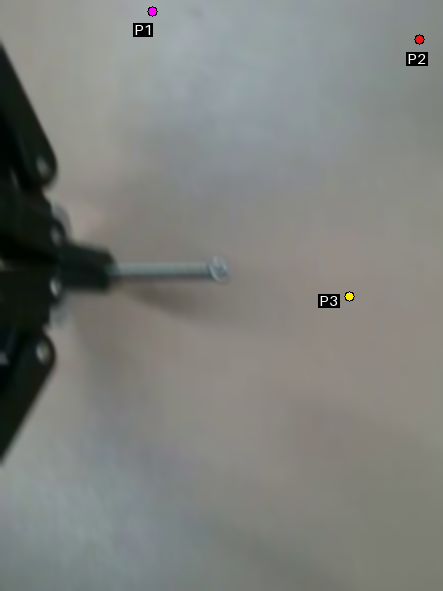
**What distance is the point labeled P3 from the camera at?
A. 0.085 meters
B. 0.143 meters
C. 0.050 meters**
B

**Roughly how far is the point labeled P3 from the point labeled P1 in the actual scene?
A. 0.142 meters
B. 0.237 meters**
A

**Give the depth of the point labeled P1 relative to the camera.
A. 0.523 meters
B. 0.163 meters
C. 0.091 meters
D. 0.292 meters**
B

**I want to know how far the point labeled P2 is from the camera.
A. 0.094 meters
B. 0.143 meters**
B

